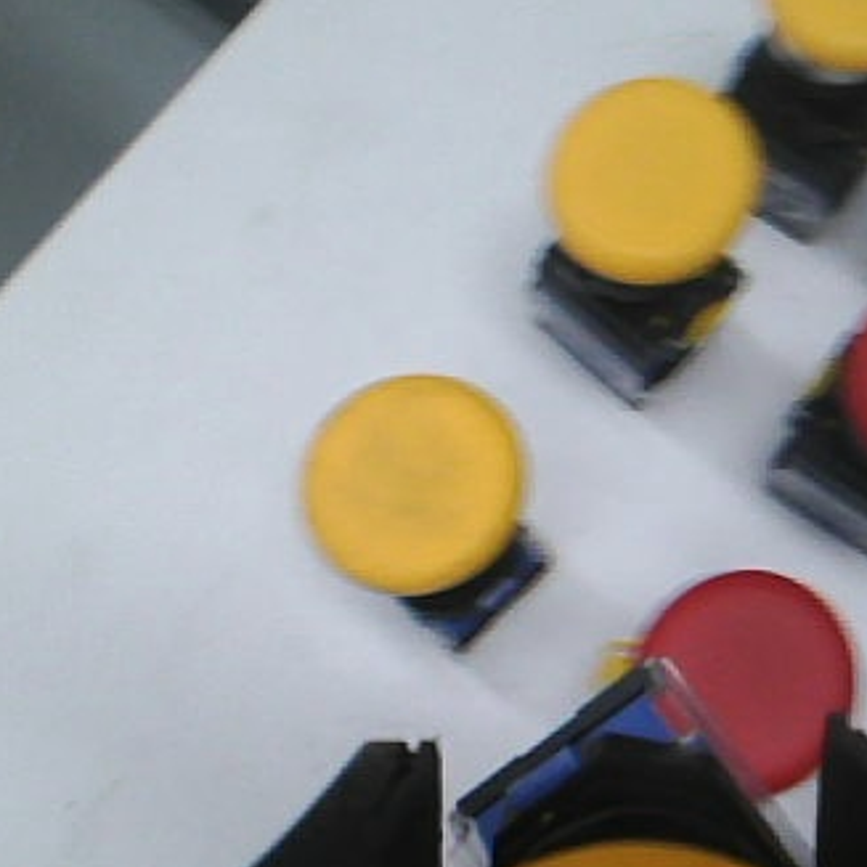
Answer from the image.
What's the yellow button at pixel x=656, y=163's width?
Approx. 1.4 inches
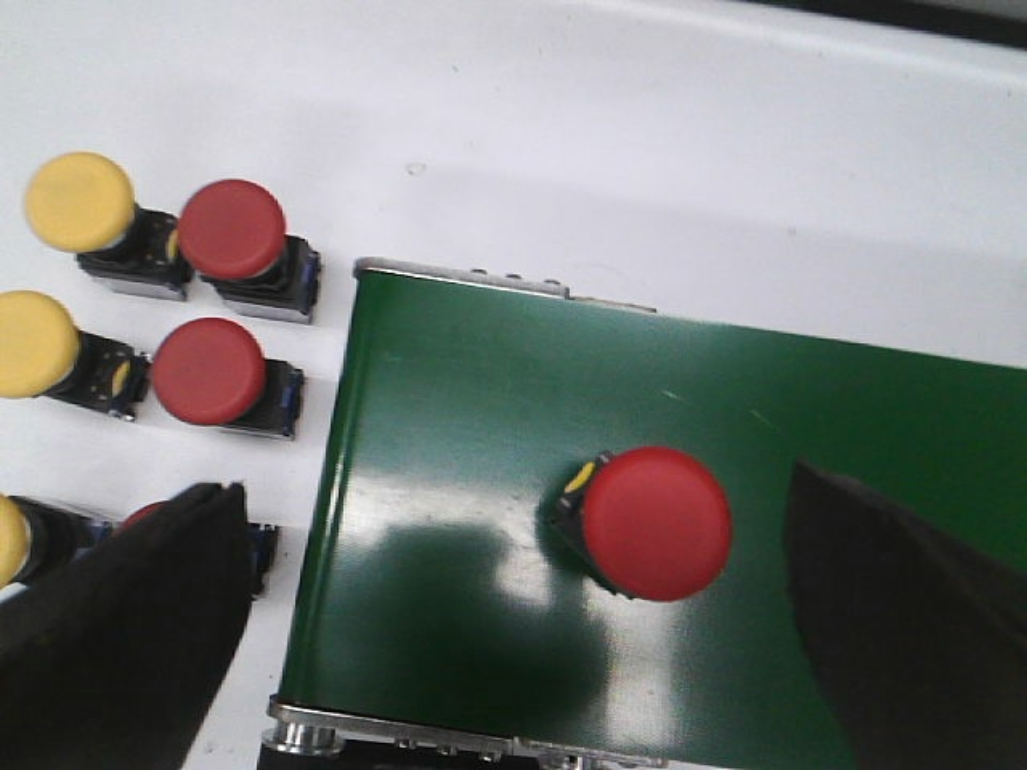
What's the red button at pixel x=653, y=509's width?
Approx. 1.4 inches
